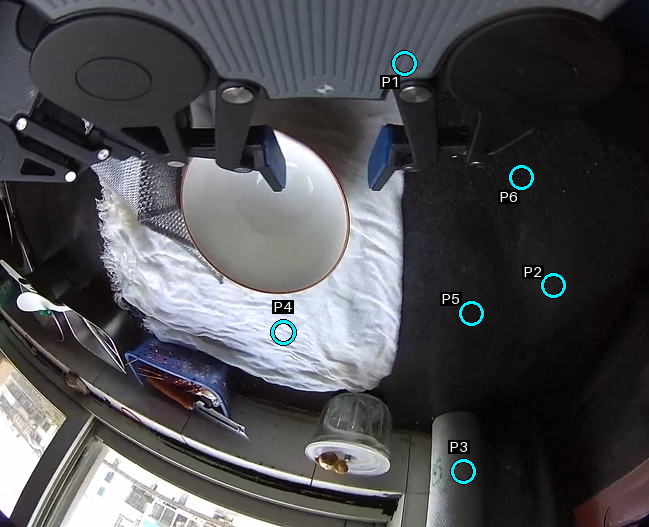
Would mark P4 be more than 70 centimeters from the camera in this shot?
nope
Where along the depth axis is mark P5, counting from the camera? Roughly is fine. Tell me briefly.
26 centimeters.
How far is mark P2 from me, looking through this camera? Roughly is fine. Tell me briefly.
Looks like 22 centimeters.
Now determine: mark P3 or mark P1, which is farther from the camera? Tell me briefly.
Mark P3 is the farther one.
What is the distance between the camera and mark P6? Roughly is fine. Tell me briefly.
Depth: 19 centimeters.
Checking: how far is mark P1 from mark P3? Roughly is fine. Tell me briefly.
40 centimeters or so.
